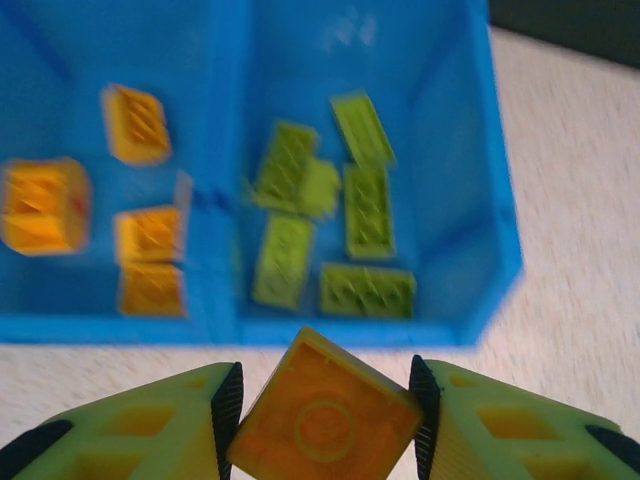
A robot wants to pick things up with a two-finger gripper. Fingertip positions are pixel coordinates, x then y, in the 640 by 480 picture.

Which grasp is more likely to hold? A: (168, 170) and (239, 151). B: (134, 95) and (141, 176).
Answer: B

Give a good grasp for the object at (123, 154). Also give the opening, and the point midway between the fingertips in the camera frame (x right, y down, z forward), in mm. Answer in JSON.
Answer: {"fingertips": [[103, 138], [182, 128]], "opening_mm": 58, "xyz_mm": [-135, -81, 296]}

